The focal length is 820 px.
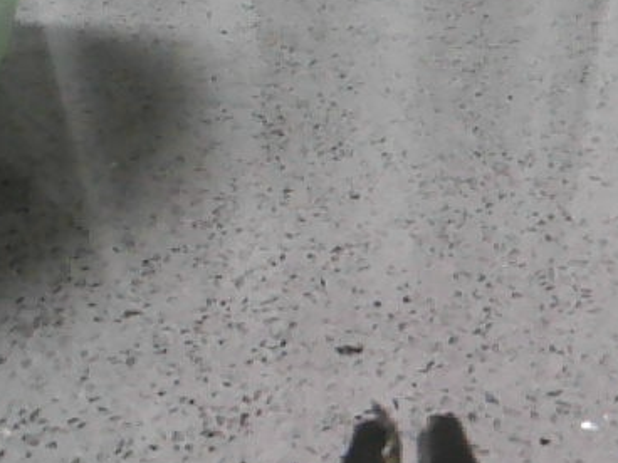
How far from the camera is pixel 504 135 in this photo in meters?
0.270

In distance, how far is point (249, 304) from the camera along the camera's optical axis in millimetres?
206

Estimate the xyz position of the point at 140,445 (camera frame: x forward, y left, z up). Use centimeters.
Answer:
(17.2, 3.4, -4.4)

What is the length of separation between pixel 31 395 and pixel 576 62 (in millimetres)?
231

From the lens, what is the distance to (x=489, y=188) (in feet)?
0.800

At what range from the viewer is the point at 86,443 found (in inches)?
6.82

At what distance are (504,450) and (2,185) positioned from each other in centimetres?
17.0

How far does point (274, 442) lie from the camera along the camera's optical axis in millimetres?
170

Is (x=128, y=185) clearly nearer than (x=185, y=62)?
Yes

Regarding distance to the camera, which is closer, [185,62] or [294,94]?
[294,94]

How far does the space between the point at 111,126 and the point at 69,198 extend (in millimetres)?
45

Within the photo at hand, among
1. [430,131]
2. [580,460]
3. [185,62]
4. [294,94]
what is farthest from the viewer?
[185,62]

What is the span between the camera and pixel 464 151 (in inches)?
10.32

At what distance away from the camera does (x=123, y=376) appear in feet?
0.617

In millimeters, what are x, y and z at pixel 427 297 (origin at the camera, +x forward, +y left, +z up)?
(204, -30, -17)

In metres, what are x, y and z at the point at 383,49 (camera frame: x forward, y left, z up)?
(0.331, -0.030, 0.073)

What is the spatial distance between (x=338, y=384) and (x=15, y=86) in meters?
0.192

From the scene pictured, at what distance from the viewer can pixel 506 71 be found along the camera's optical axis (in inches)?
12.22

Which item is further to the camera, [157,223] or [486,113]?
[486,113]

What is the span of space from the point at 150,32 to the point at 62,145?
9.4 cm

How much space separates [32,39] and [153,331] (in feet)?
0.640

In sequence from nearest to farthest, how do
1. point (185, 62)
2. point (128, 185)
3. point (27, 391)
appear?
point (27, 391), point (128, 185), point (185, 62)

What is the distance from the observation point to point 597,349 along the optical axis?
0.185 metres
